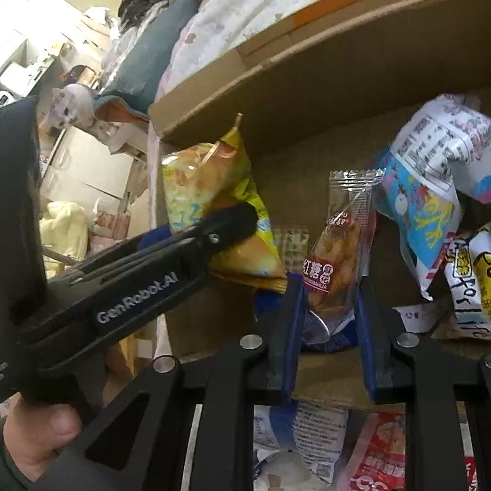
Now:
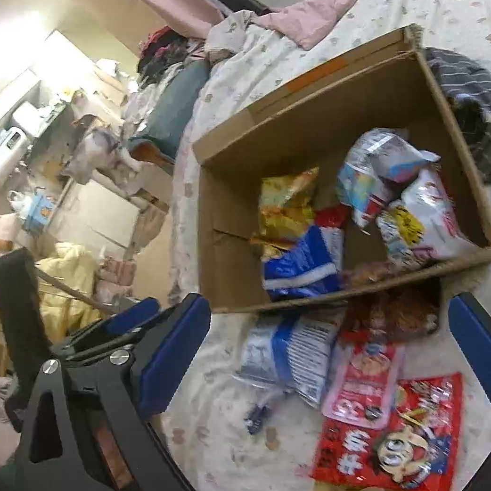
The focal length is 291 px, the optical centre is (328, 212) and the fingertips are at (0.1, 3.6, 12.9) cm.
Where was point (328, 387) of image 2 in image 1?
[344, 462]
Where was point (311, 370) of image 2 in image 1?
[323, 447]
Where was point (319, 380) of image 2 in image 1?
[333, 457]
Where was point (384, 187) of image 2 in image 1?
[464, 215]
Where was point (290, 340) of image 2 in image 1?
[297, 416]
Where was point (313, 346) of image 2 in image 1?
[328, 420]
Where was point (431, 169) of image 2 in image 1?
out of view
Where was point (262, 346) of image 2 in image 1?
[258, 417]
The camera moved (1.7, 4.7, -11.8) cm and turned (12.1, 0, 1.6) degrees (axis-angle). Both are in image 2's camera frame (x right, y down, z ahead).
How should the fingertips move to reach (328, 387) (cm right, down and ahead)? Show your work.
Same point in image 1: (344, 462)
Lens distortion: too large to triangulate
Depth by eye ≈ 23.1 cm
Right of the camera ≈ -0.1 cm
Down from the camera ≈ 16.0 cm
Offset = (right, down, depth) - fingertips = (-0.1, 16.0, 23.1) - (0.1, 3.6, 12.9) = (-0.2, 12.4, 10.2) cm
Between the fingers? no
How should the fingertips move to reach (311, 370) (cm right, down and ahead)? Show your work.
Same point in image 1: (323, 447)
Lens distortion: too large to triangulate
Depth by eye ≈ 23.0 cm
Right of the camera ≈ -1.6 cm
Down from the camera ≈ 13.9 cm
Offset = (right, down, depth) - fingertips = (-1.6, 13.9, 23.0) - (0.1, 3.6, 12.9) = (-1.7, 10.3, 10.1) cm
Between the fingers? no
